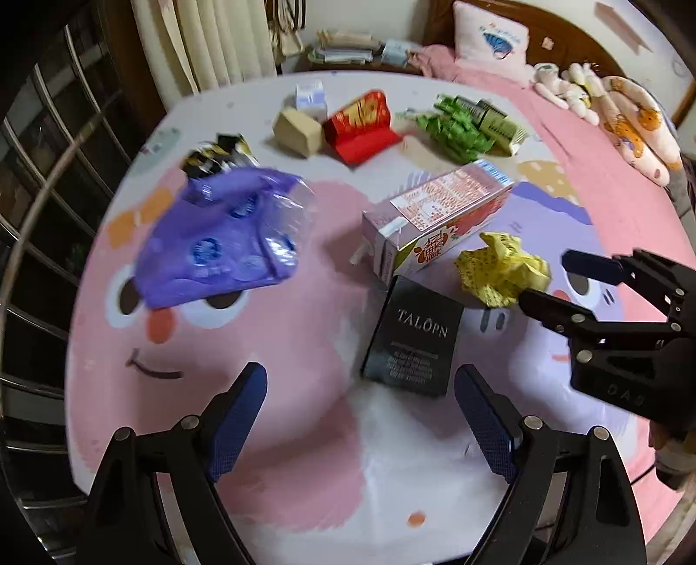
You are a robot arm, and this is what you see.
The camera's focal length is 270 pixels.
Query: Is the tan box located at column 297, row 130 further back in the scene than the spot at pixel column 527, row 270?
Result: Yep.
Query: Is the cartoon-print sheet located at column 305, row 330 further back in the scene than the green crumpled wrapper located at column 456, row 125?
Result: Nope.
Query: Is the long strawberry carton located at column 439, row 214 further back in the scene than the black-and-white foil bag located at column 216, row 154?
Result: Nope.
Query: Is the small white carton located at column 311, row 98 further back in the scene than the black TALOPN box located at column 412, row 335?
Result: Yep.
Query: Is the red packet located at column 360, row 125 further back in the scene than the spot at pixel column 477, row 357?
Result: Yep.
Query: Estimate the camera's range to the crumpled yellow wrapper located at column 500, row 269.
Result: 16.1cm.
